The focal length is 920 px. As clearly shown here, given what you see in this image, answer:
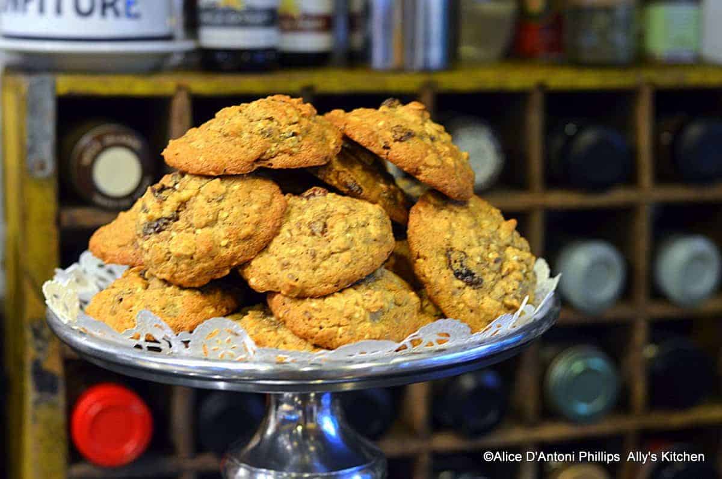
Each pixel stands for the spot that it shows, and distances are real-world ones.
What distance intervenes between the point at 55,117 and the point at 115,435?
42 centimetres

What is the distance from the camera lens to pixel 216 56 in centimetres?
125

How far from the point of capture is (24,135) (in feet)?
3.80

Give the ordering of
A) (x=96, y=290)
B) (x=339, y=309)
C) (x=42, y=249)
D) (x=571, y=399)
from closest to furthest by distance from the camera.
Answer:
(x=339, y=309)
(x=96, y=290)
(x=42, y=249)
(x=571, y=399)

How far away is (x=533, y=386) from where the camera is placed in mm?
1391

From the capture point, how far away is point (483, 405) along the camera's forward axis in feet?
4.38

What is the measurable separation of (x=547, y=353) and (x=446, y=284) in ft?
2.54

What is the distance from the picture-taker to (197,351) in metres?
0.60

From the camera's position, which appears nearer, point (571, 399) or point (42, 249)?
point (42, 249)

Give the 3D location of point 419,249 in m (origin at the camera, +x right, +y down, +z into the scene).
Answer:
(0.04, 0.01, 0.68)

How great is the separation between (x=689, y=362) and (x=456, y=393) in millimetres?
381

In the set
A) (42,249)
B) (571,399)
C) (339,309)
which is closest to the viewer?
(339,309)

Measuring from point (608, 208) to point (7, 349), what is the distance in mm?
975

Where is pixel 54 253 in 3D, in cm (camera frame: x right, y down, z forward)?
(-39, 2, 118)

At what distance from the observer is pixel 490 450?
4.64 feet

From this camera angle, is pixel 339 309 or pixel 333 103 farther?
pixel 333 103

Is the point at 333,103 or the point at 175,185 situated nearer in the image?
the point at 175,185

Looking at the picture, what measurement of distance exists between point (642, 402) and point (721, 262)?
25cm

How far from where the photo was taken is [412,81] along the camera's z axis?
1.27 metres

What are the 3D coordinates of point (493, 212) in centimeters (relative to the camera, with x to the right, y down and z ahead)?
(11, -2, 74)

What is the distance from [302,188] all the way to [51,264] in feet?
1.93

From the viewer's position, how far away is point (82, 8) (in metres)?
1.16

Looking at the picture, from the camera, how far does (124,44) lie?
1192 millimetres
